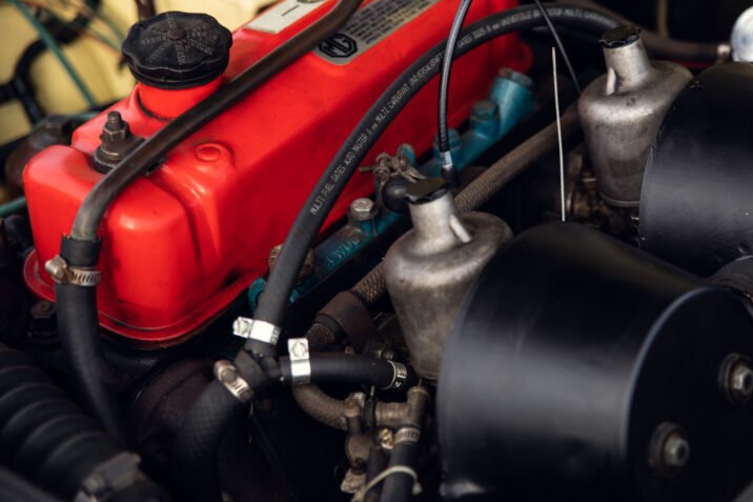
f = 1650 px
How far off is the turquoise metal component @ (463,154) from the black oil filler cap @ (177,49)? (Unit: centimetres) 20.3 centimeters or so.
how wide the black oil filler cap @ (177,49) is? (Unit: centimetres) Somewhere near 6.1 centimeters.
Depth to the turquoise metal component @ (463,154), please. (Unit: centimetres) The camera is 105.3 centimeters from the turquoise metal component @ (463,154).
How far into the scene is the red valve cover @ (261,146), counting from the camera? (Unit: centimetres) It's roughly 95.1 centimeters from the lens.
